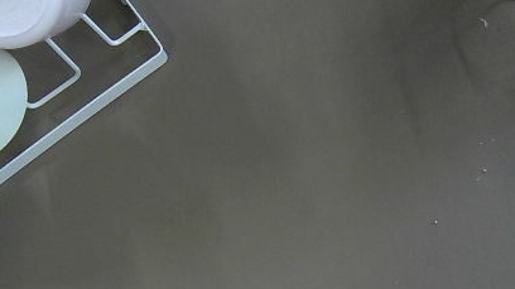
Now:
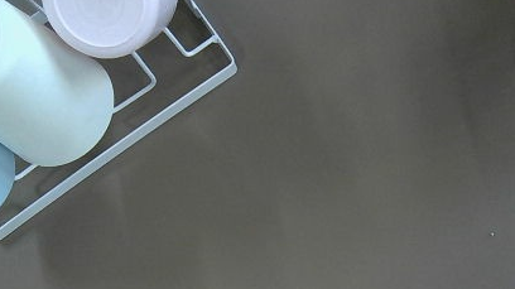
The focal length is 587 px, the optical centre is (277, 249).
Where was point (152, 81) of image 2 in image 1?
[76, 72]
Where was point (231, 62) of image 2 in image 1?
[160, 50]
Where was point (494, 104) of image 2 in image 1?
[433, 87]
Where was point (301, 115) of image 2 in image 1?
[235, 104]
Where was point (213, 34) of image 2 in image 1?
[140, 21]
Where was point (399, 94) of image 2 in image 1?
[337, 79]
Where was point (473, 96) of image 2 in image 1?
[413, 80]
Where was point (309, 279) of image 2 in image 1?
[250, 275]
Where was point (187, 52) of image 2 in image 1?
[112, 41]
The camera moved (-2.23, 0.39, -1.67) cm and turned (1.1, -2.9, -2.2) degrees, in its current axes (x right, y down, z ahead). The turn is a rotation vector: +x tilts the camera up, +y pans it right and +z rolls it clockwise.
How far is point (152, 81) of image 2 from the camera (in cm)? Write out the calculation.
Same point in image 1: (76, 72)
Lens distortion: small
Without the rotation = (76, 72) rotated by (-1.1, 2.9, 2.2) degrees = (116, 80)
Parallax in x = 116 − 152 = -36 px
Pixels from centre = 116 − 277 = -161 px
Depth = (focal length × move right − pixels from centre × move ahead) / parallax = (587 × (-2.23) − (-161) × (-1.67)) / (-36) = (-1309.01 − 268.87) / (-36) = -1577.88 / (-36) = 43.8 cm
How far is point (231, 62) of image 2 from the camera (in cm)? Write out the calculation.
Same point in image 1: (160, 50)
Lens distortion: small
Without the rotation = (160, 50) rotated by (-1.1, 2.9, 2.2) degrees = (199, 60)
Parallax in x = 199 − 231 = -32 px
Pixels from centre = 199 − 277 = -78 px
Depth = (focal length × move right − pixels from centre × move ahead) / parallax = (587 × (-2.23) − (-78) × (-1.67)) / (-32) = (-1309.01 − 130.26) / (-32) = -1439.27 / (-32) = 45.0 cm
